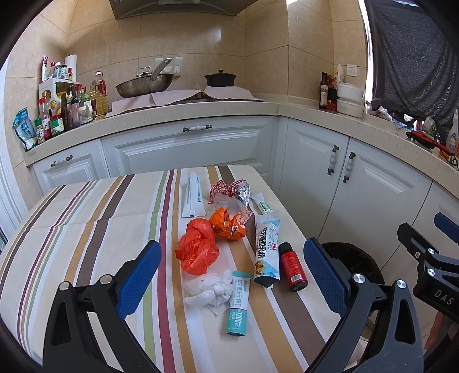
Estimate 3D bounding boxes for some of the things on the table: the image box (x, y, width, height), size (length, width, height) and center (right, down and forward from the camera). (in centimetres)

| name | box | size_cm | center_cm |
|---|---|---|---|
| red bottle | [278, 242, 30, 50] | [6.9, 2.1, 2.3] | [7.8, 10.4, 20.2] |
| orange plastic wrapper | [175, 218, 44, 57] | [7.2, 5.7, 4.5] | [-4.0, 8.5, 21.3] |
| orange plastic wrapper | [209, 207, 38, 33] | [6.0, 3.6, 4.6] | [0.3, 6.0, 25.7] |

